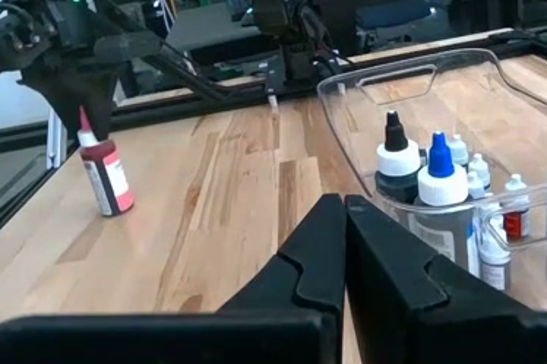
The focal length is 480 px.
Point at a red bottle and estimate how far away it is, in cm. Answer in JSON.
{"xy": [97, 151], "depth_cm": 47.6}
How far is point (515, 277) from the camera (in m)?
0.31
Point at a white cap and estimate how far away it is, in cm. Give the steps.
Position in the image: (400, 164)
Edge pixels: (378, 162), (418, 155)
Span in the image = √((418 - 378)² + (162 - 155)²) = 41 px
Actual span ≈ 2.6 cm
Distance from the camera = focal length · actual span / span in the image = 480 · 2.6 / 41 = 30.4 cm
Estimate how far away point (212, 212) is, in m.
0.47
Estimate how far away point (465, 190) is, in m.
0.27
